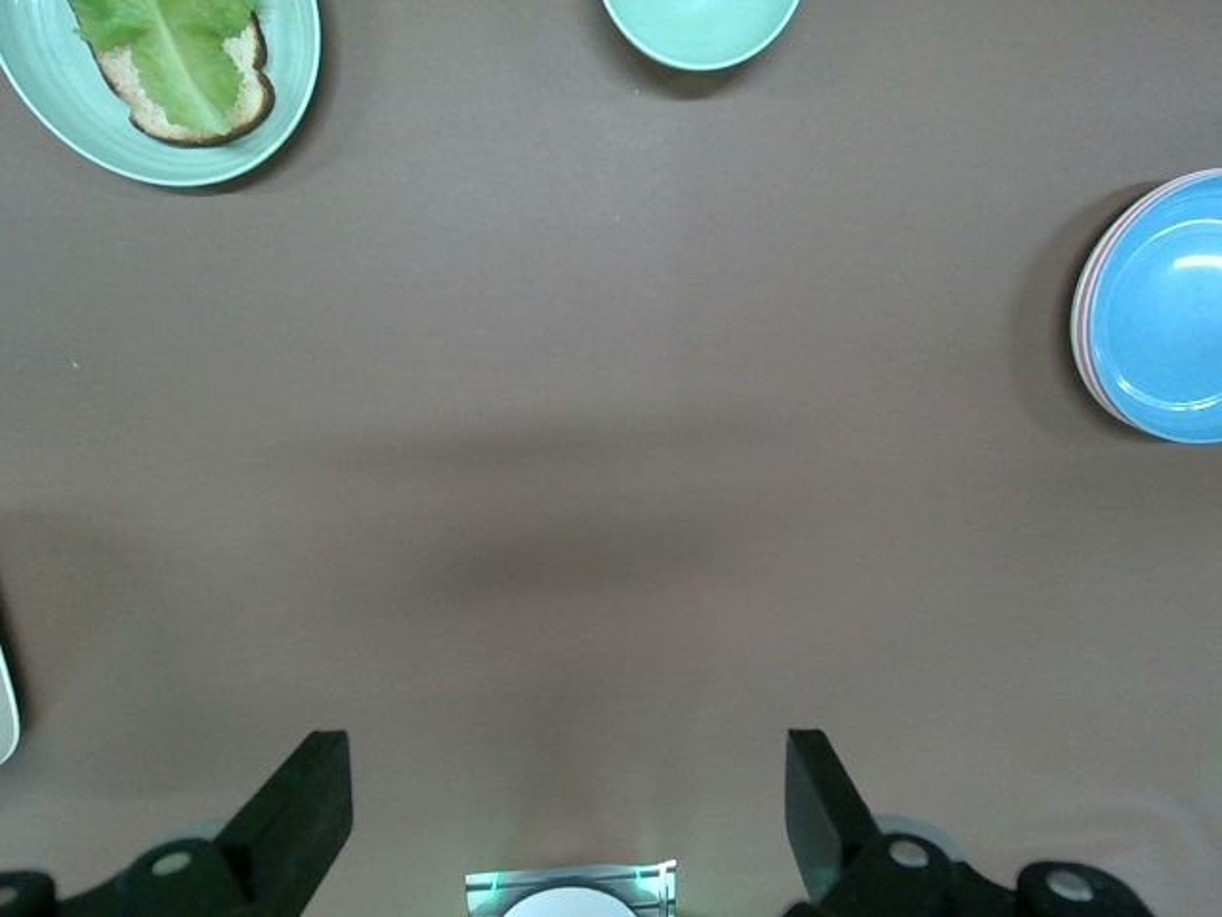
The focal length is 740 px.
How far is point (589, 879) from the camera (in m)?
0.686
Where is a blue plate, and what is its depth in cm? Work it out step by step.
Pixel: (1169, 308)
Edges: (1155, 201), (1155, 434)
Apparent size = 434 − 201 = 233 px
Physical size ≈ 17.8 cm
Depth = focal length × physical size ÷ apparent size = 740 × 17.8 ÷ 233 = 56.5 cm
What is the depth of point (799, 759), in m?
0.137
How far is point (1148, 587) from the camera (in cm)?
64.4
